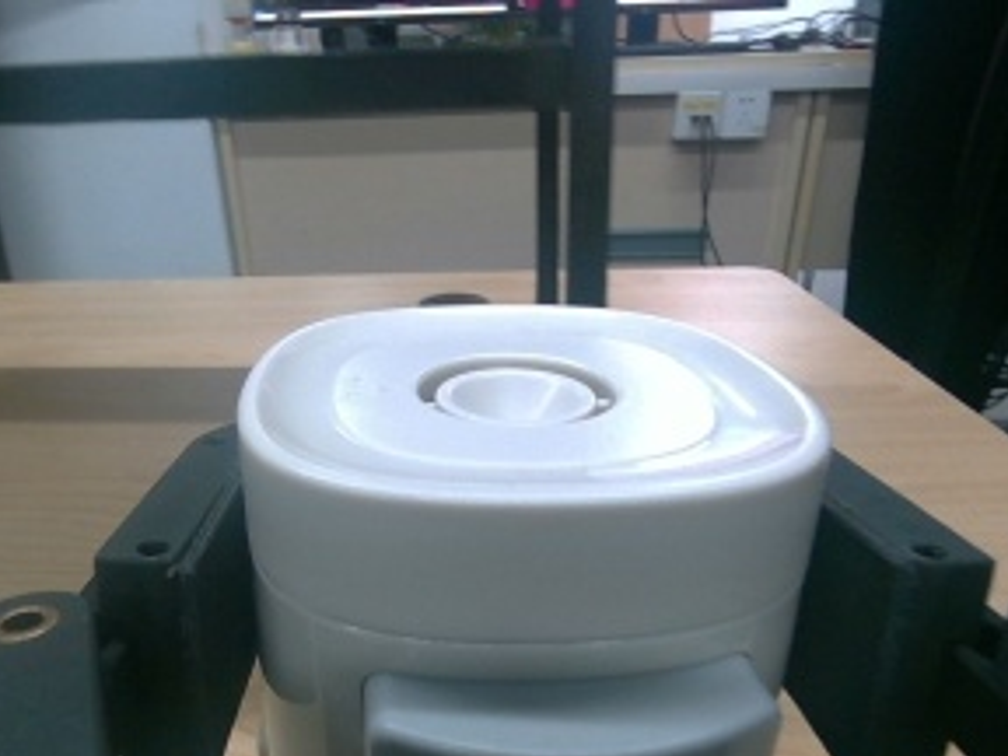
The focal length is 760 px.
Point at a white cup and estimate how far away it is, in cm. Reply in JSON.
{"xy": [533, 579], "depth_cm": 6.1}
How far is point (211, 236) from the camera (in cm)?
164.8
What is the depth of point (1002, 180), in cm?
117.9
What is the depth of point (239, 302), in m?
0.575
